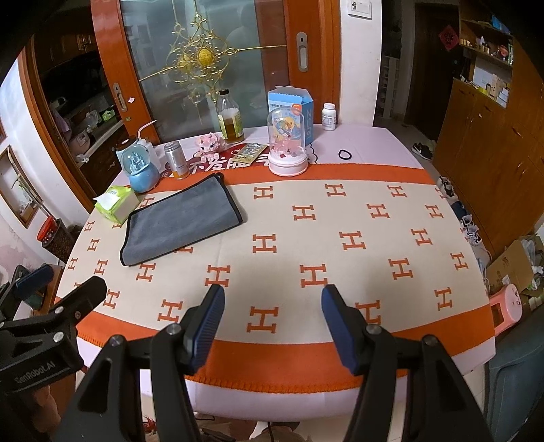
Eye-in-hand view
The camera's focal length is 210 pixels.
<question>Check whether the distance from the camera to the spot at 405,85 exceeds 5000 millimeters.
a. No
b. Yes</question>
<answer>a.</answer>
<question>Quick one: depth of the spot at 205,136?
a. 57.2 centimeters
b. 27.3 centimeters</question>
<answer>a.</answer>
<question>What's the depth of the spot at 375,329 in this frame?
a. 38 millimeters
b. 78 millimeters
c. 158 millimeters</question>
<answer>b.</answer>
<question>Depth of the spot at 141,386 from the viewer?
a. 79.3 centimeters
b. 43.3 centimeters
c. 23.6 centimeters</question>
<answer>c.</answer>
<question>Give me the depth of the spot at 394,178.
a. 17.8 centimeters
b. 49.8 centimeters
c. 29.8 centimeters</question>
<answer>b.</answer>
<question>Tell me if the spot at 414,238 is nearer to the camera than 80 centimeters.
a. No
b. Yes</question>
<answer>b.</answer>
